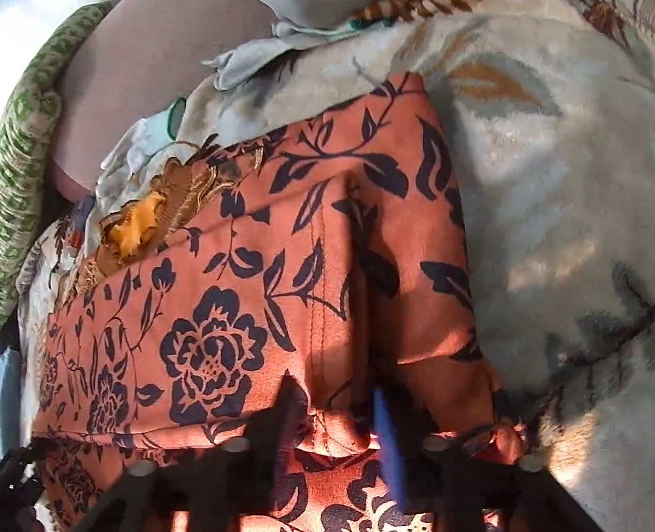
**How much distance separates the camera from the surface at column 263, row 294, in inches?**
5.8 in.

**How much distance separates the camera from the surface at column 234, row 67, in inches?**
9.9 in.

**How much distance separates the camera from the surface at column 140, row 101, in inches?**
12.6 in.

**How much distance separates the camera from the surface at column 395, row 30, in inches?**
7.7 in.

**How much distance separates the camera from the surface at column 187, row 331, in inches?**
6.5 in.

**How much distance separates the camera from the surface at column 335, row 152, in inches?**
6.1 in.

